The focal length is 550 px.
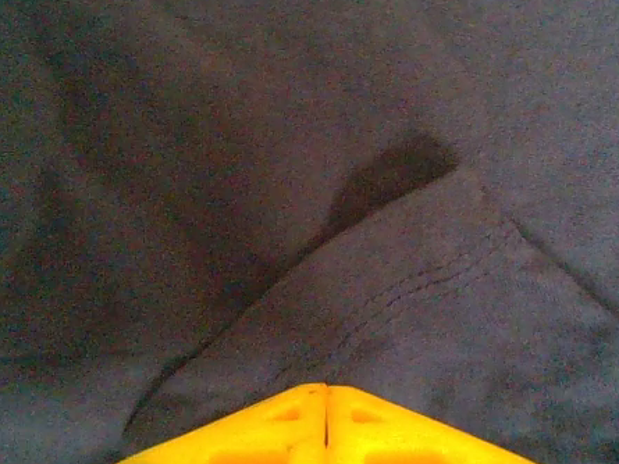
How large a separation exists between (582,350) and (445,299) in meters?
0.04

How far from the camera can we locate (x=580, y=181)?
13.6 centimetres

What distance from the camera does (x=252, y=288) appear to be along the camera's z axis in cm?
13.1

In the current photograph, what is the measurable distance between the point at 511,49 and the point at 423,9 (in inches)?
0.94

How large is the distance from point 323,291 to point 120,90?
6.3cm

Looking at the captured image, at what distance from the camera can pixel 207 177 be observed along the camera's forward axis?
0.12 metres

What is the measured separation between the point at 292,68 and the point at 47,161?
0.192 ft

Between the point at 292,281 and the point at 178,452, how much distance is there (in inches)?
2.36

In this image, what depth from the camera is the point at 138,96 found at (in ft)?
0.39

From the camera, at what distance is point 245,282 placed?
0.429 ft

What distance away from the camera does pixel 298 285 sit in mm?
126

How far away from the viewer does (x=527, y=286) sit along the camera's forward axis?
13.2cm

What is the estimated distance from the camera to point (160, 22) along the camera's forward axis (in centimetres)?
12.1

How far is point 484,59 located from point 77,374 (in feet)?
0.40

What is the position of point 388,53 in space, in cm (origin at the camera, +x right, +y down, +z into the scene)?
(1.9, -4.2, 12.9)

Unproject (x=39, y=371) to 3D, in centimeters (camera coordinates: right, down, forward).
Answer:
(-6.1, 3.2, 12.6)

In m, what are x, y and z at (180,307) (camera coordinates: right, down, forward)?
(-0.030, 0.017, 0.128)

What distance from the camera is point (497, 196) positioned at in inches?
5.28
